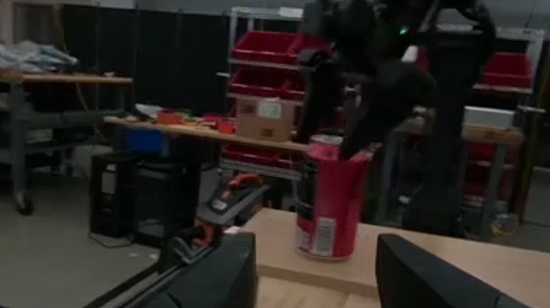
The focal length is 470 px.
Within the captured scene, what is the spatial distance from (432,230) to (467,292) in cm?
65.0

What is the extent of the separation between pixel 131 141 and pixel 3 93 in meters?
1.08

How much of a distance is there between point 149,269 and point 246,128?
1.03 meters

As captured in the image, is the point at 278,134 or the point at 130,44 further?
the point at 130,44

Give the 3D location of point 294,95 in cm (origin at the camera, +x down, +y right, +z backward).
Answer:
(-45.4, 15.3, -369.0)

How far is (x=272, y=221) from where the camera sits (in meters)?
0.58

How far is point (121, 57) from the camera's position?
489.7 centimetres

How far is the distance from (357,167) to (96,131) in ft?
12.92

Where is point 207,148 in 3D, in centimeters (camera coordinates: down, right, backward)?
(-3.3, -47.8, -335.5)

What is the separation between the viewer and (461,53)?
67.5 cm

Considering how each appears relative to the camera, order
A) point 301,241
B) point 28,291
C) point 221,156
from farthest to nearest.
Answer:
point 221,156 > point 28,291 > point 301,241

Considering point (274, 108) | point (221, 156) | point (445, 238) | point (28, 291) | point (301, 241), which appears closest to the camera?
point (301, 241)

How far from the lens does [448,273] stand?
0.266 feet

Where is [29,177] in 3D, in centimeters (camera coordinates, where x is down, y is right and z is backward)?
(21.2, -214.9, -411.9)

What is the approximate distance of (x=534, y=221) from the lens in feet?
11.95

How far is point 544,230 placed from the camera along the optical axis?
3.50 meters

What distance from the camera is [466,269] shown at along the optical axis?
1.638 feet

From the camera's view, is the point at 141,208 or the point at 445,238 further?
the point at 141,208

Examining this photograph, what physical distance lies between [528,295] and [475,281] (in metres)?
0.44

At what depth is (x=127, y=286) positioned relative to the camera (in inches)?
96.90

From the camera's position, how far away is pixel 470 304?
7.0 cm

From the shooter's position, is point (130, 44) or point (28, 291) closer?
point (28, 291)

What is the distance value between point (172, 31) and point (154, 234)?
2.51 meters
